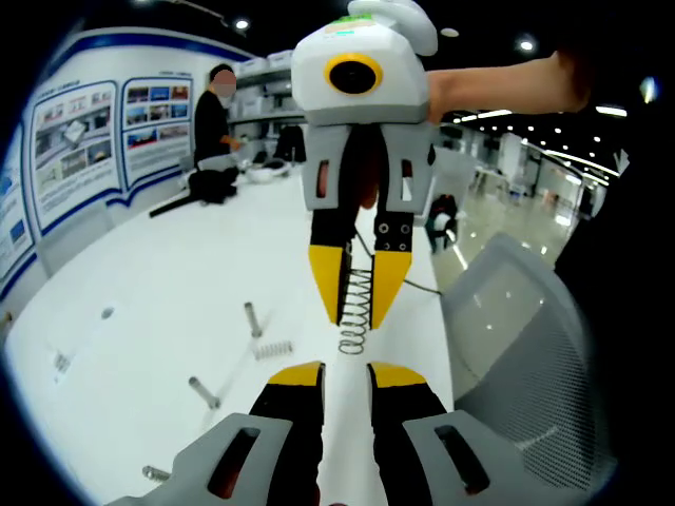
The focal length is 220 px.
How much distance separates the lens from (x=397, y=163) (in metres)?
0.12

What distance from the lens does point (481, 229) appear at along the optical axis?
301.9cm

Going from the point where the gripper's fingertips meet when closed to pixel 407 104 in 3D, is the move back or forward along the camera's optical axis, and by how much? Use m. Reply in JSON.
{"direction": "back", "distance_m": 0.018}

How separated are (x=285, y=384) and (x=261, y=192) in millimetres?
940

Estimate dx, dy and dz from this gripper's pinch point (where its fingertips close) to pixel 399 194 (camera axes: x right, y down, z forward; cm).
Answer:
(2.9, -9.4, 0.4)

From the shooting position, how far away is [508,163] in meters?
4.34

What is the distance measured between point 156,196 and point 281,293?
230.6 centimetres

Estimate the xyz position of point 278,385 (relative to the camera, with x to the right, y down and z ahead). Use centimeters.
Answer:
(-2.5, 5.0, 7.6)

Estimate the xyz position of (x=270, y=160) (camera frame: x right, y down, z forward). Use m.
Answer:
(-0.396, -0.542, 1.122)

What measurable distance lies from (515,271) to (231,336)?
0.42 meters

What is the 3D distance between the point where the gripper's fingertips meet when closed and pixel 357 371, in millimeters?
155

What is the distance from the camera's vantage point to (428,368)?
24.9 cm

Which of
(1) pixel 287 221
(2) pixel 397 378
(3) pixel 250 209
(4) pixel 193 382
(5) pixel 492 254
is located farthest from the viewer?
(3) pixel 250 209

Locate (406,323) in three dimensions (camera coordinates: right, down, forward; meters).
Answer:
(0.099, 0.099, 0.320)

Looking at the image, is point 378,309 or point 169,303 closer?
point 378,309

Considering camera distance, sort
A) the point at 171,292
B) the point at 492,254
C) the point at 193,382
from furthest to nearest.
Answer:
1. the point at 171,292
2. the point at 492,254
3. the point at 193,382

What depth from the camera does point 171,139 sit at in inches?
62.57

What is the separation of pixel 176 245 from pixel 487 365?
0.71 meters

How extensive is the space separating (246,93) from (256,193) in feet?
9.52

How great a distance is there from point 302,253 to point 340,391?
12.30 inches

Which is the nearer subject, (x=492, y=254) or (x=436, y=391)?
(x=436, y=391)

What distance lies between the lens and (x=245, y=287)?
1.204 ft

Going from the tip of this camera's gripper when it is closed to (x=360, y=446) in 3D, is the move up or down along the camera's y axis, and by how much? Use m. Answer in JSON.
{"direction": "down", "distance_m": 0.131}

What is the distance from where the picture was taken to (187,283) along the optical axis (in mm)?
358

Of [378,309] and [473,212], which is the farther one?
[473,212]

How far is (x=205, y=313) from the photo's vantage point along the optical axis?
0.30 metres

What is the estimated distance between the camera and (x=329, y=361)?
10.17 inches
